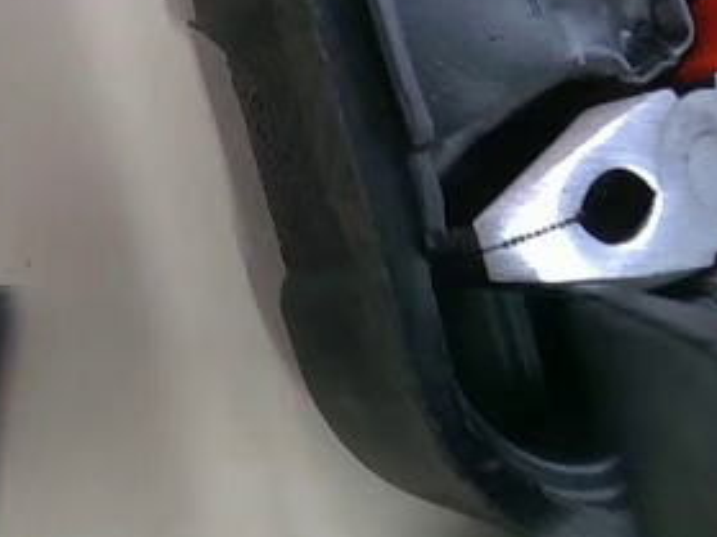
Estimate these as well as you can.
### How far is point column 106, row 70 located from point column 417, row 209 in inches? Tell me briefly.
That's roughly 1.5 inches.

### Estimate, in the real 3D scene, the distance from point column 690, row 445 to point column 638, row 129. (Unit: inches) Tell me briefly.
The distance is about 1.7 inches.

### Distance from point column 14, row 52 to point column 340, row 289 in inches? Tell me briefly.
Straight line: 1.7 inches.

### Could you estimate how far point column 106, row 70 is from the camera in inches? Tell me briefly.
It's 4.3 inches away.

